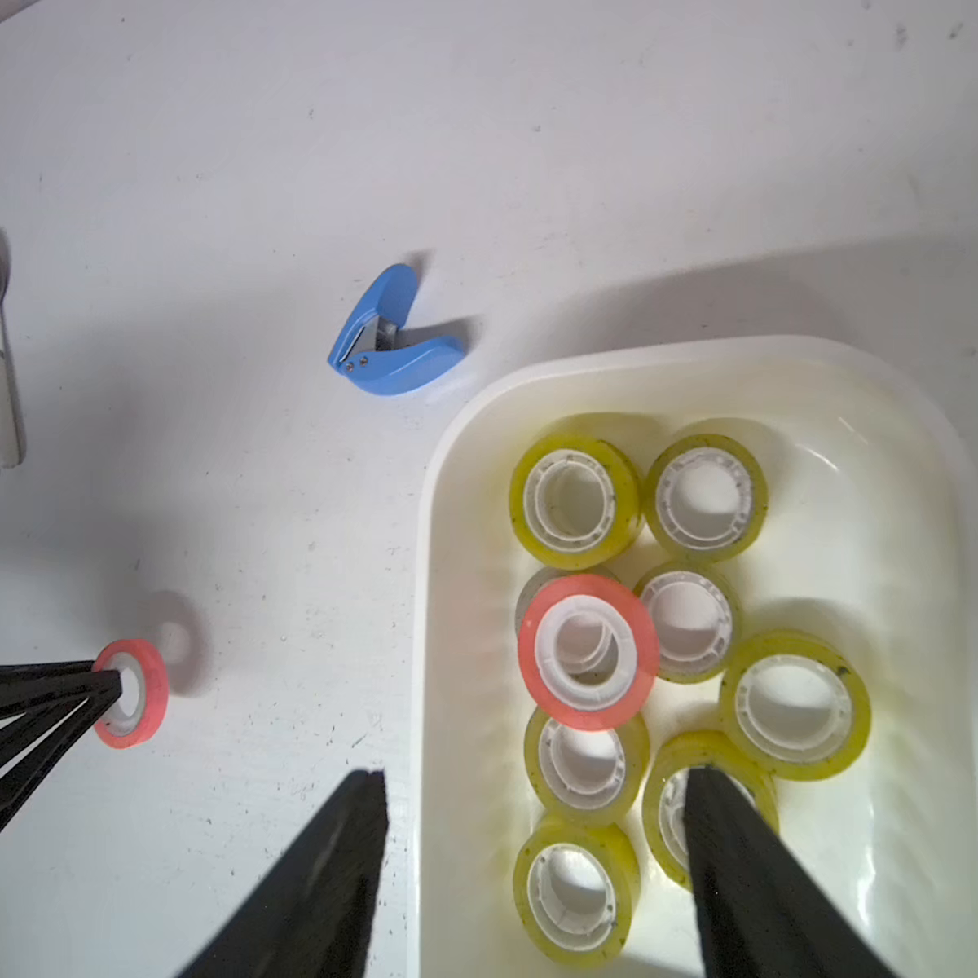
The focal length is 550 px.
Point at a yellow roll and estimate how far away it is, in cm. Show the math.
Pixel: (802, 755)
Opposite edges: (756, 761), (834, 649)
Size in pixels = sqrt((834 - 756)**2 + (761 - 649)**2) = 136 px
True size ~ 4.5 cm
Depth = focal length * true size / size in pixels = 550 * 4.5 / 136 = 18.2 cm
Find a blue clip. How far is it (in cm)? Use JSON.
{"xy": [389, 368], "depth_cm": 25.5}
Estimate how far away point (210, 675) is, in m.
0.308
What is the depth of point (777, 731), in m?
0.196
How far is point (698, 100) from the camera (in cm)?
23.9
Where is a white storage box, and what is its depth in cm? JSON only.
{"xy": [862, 568], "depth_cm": 19.9}
